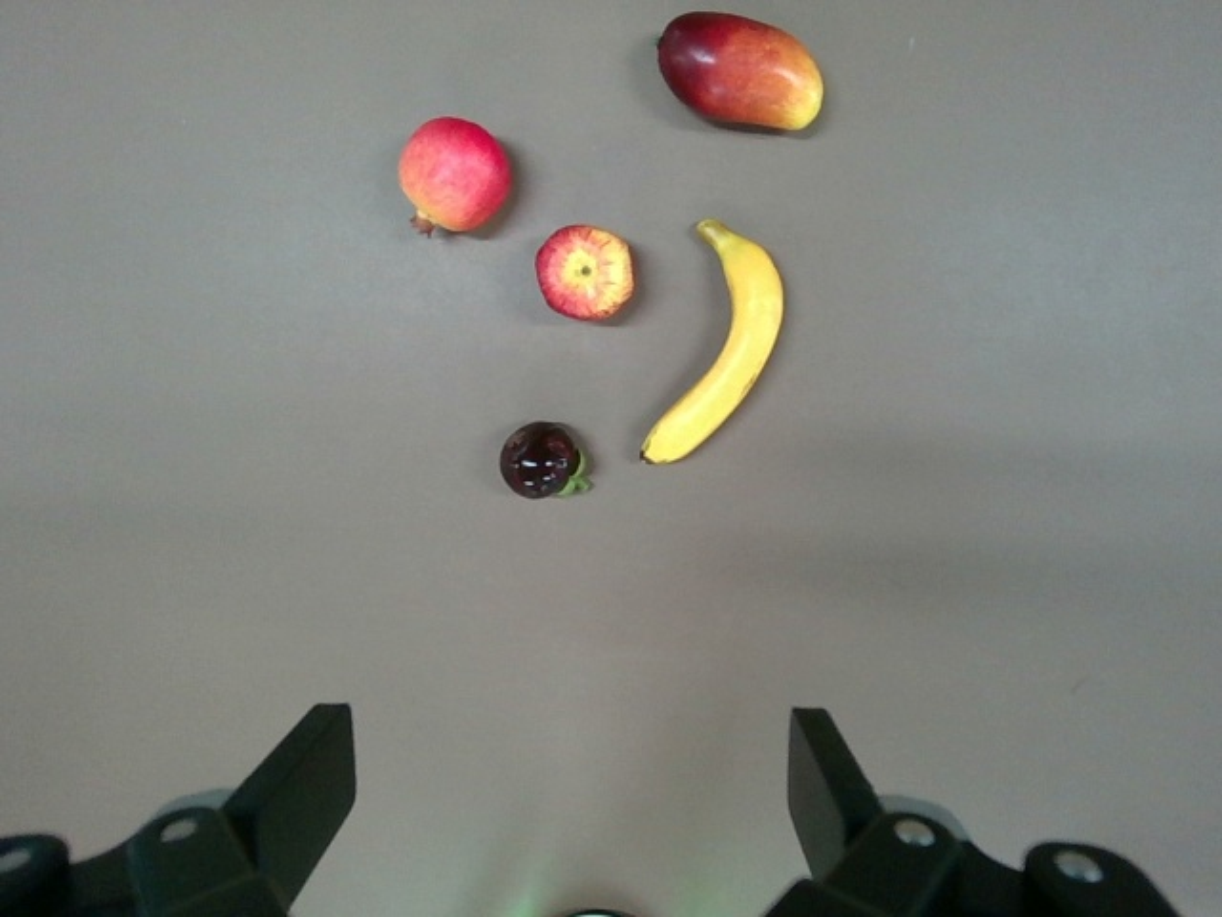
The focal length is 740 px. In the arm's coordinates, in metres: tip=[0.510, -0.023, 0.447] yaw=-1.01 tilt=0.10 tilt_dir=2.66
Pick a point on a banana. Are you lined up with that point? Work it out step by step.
Banana: at (694, 419)
Spot straight below the gripper: (650, 466)
Error right in the image ≈ 0.035 m
Error up in the image ≈ 0.041 m
Image right, in the arm's axes = (cos(yaw), sin(yaw)) = (cos(-1.01), sin(-1.01)) = (0.532, -0.847)
Image up, in the arm's axes = (-sin(yaw), cos(yaw)) = (0.847, 0.532)
Move = error right * image right + error up * image up = 0.035 * (0.532, -0.847) + 0.041 * (0.847, 0.532) = (0.053, -0.008) m
Target = tip + move = (0.510, -0.023) + (0.053, -0.008) = (0.563, -0.031) m
Length of the move = sqrt(0.053^2 + (-0.008)^2) = 0.054 m
Lined up (within 0.02 m)? 0.054 >= 0.02, so no
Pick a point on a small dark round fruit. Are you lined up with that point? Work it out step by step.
Small dark round fruit: at (541, 457)
Spot straight below the gripper: (650, 466)
Error right in the image ≈ -0.082 m
Error up in the image ≈ 0.015 m
Image right, in the arm's axes = (cos(yaw), sin(yaw)) = (cos(-1.01), sin(-1.01)) = (0.532, -0.847)
Image up, in the arm's axes = (-sin(yaw), cos(yaw)) = (0.847, 0.532)
Move = error right * image right + error up * image up = -0.082 * (0.532, -0.847) + 0.015 * (0.847, 0.532) = (-0.031, 0.077) m
Target = tip + move = (0.510, -0.023) + (-0.031, 0.077) = (0.479, 0.054) m
Length of the move = sqrt((-0.031)^2 + 0.077^2) = 0.083 m
Lined up (within 0.02 m)? 0.083 >= 0.02, so no
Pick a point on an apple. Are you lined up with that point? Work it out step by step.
Apple: at (583, 262)
Spot straight below the gripper: (650, 466)
Error right in the image ≈ -0.043 m
Error up in the image ≈ 0.156 m
Image right, in the arm's axes = (cos(yaw), sin(yaw)) = (cos(-1.01), sin(-1.01)) = (0.532, -0.847)
Image up, in the arm's axes = (-sin(yaw), cos(yaw)) = (0.847, 0.532)
Move = error right * image right + error up * image up = -0.043 * (0.532, -0.847) + 0.156 * (0.847, 0.532) = (0.109, 0.119) m
Target = tip + move = (0.510, -0.023) + (0.109, 0.119) = (0.619, 0.096) m
Length of the move = sqrt(0.109^2 + 0.119^2) = 0.161 m
Lined up (within 0.02 m)? 0.161 >= 0.02, so no
